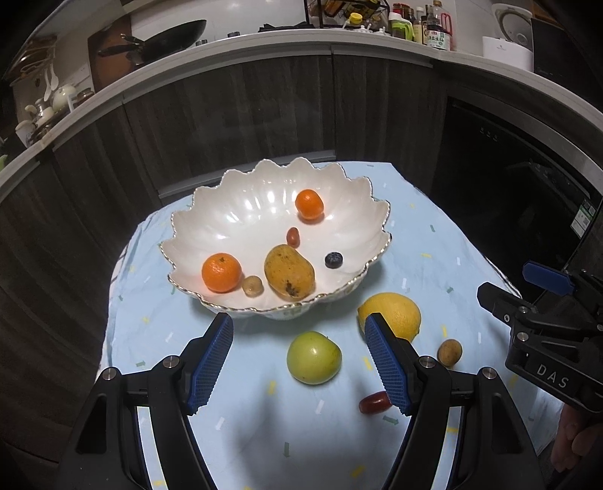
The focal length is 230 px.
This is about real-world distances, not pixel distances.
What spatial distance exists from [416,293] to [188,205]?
426 millimetres

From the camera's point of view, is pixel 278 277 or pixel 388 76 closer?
pixel 278 277

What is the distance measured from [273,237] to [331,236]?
0.082 m

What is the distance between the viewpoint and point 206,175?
0.638 m

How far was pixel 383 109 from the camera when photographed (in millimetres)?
585

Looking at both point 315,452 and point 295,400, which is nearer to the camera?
point 315,452

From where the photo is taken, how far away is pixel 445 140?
620mm

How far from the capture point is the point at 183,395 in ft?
0.200

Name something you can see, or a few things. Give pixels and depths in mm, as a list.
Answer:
- mango (289, 271): 239 mm
- white scalloped bowl (211, 230): 330 mm
- yellow lemon (392, 314): 186 mm
- green apple (313, 356): 176 mm
- red date (374, 402): 164 mm
- blueberry (334, 259): 277 mm

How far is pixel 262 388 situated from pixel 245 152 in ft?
2.021

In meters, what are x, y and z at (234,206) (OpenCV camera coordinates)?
(-0.104, -0.080, 0.357)

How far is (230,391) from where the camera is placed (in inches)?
7.59

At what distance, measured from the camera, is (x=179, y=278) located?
0.731ft

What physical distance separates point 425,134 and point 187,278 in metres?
0.853

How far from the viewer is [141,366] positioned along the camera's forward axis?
0.204 meters

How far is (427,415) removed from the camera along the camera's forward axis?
0.049 meters

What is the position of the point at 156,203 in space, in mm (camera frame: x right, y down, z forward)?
(-474, -177, 653)

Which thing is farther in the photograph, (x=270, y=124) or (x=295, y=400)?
(x=270, y=124)
